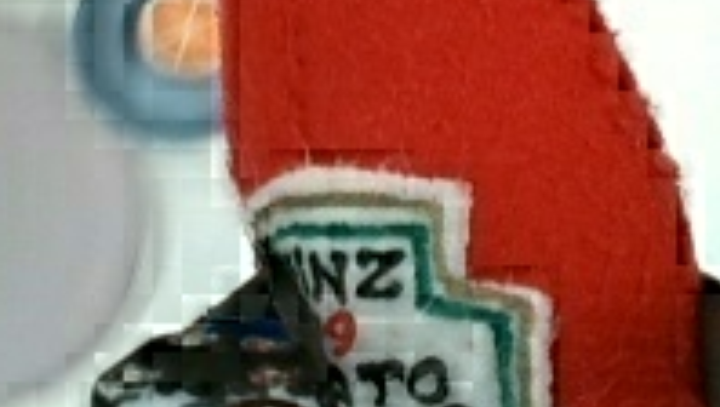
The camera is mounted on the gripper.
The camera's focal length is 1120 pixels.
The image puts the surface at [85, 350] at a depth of 54.6cm.
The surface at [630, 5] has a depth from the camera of 59.0cm.
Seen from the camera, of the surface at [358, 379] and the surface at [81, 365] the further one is the surface at [81, 365].
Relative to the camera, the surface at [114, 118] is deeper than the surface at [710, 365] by 38.3cm.
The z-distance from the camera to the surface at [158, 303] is 55.2cm.
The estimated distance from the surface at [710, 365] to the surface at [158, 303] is 41.8cm.
